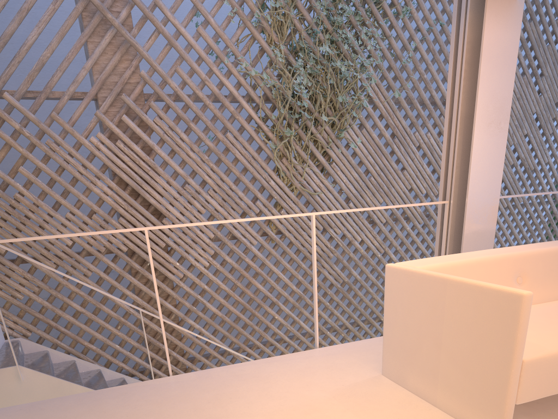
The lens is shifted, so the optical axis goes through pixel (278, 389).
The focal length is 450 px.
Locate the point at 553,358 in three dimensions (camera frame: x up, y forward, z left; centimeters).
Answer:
(7, 98, -60)

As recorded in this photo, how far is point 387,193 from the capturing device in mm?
3285

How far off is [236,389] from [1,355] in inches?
59.4

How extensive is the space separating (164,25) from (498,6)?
5.82 ft

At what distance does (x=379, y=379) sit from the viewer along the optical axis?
1.41m

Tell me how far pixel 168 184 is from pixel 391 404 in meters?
2.11

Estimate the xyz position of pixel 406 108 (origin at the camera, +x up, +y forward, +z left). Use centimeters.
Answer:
(196, 312, -89)

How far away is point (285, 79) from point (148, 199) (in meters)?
1.08

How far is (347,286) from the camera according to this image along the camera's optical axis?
16.2ft

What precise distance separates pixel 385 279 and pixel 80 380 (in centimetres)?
171

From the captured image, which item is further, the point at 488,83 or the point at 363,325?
the point at 363,325

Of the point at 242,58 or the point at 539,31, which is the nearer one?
the point at 242,58

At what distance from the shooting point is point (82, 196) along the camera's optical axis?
242 cm

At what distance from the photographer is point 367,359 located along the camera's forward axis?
1.59m

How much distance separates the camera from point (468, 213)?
5.40 feet

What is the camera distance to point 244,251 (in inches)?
118

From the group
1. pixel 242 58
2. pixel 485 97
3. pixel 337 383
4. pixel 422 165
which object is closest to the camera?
pixel 337 383

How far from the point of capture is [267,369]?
156 centimetres

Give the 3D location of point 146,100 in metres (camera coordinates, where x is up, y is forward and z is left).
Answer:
(1.63, 2.52, 0.74)

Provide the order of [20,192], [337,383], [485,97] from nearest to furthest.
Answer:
[337,383]
[485,97]
[20,192]

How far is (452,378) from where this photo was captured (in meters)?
1.14

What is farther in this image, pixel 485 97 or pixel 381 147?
pixel 381 147

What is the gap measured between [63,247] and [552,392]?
2.43 metres
